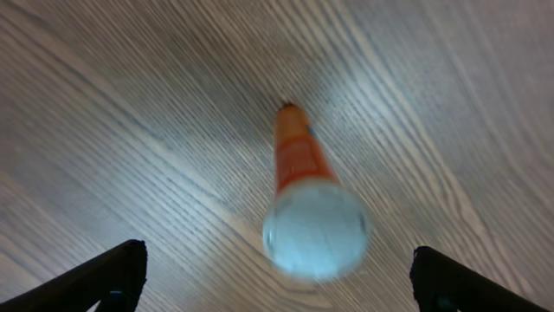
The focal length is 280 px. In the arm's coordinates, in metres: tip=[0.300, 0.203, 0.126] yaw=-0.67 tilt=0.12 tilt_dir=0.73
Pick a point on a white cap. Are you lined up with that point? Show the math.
White cap: at (316, 224)
Spot straight below the gripper: (275, 256)
Offset right in the image ≈ 0.012 m
Offset up in the image ≈ 0.015 m
Image right, in the arm's axes = (cos(yaw), sin(yaw)) = (cos(-0.67), sin(-0.67)) = (0.784, -0.621)
Image up, in the arm's axes = (-sin(yaw), cos(yaw)) = (0.621, 0.784)
Move = offset right × image right + offset up × image up = 0.012 × (0.784, -0.621) + 0.015 × (0.621, 0.784) = (0.019, 0.004) m
Goal = tip + move = (0.300, 0.203) + (0.019, 0.004) = (0.319, 0.207) m
Length of the move = √(0.019² + 0.004²) = 0.019 m
Lined up (within 0.02 m)? 0.019 < 0.02, so yes
